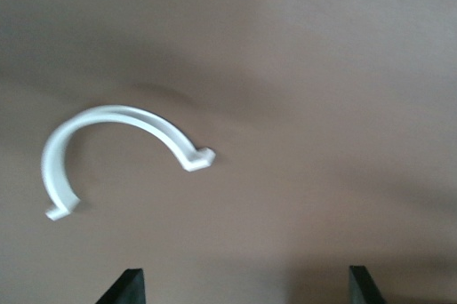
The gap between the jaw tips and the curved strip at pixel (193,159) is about two hundred ten millimetres.
